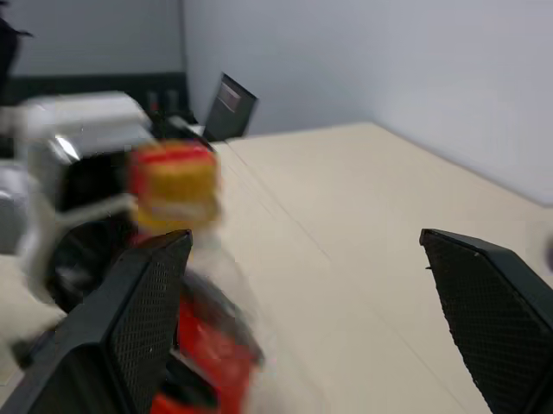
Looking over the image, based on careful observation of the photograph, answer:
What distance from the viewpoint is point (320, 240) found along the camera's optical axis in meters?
0.44

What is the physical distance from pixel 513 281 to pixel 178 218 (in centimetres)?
10.1

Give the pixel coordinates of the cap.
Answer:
(173, 185)

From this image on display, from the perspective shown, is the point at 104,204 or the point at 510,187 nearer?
the point at 104,204

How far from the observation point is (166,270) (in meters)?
0.08

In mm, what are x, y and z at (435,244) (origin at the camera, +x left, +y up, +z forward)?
(-45, -10, 93)

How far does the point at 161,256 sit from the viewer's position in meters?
0.08

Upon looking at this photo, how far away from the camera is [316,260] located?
40.5cm

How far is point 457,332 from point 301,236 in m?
0.36

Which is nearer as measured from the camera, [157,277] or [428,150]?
[157,277]

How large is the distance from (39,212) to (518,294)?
0.535 ft

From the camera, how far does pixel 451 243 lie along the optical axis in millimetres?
86

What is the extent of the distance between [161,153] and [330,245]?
33.6 cm

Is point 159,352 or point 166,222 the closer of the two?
point 159,352

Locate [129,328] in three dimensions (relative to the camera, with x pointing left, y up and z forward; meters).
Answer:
(0.027, -0.022, 0.062)

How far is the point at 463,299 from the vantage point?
0.08 meters

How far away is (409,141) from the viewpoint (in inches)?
29.37

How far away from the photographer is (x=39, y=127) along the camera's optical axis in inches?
4.63
